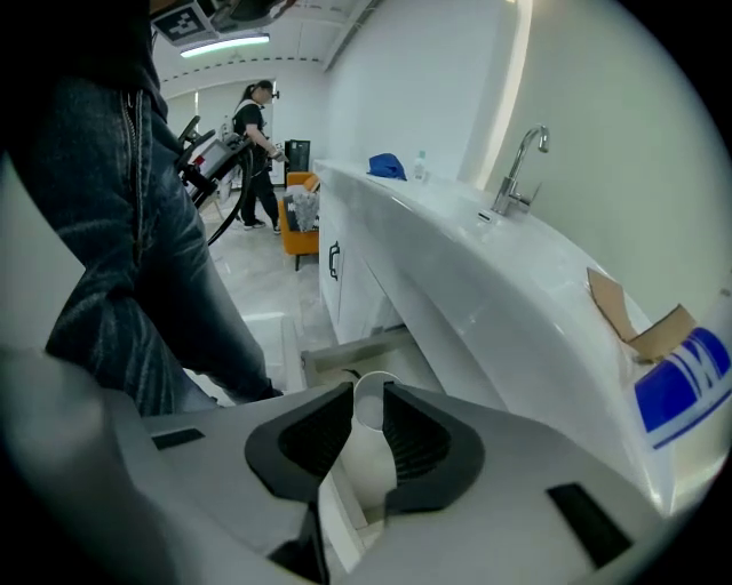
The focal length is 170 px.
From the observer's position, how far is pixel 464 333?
96 mm

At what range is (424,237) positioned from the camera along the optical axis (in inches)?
4.59

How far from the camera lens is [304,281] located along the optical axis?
1.204 m

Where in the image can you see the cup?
[372, 458]

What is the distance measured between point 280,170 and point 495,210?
403.8 centimetres

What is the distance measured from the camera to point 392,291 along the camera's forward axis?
0.814ft

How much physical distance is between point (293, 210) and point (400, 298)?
103.4 centimetres

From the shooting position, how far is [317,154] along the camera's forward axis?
101.54 inches

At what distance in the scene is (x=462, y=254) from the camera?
0.294 feet

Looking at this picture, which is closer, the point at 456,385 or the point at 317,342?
the point at 456,385

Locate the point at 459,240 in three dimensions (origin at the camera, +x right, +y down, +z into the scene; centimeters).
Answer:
(5.5, -3.4, 9.1)

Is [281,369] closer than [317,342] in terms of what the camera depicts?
Yes

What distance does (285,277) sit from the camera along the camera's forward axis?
3.955 feet

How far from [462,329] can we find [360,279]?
28.3 cm

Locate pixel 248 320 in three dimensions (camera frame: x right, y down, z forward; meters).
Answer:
(-0.711, 0.132, 0.906)

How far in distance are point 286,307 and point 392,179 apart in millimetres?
910

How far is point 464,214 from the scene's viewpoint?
0.402 m

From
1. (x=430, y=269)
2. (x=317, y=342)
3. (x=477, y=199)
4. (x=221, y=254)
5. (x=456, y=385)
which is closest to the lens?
(x=430, y=269)
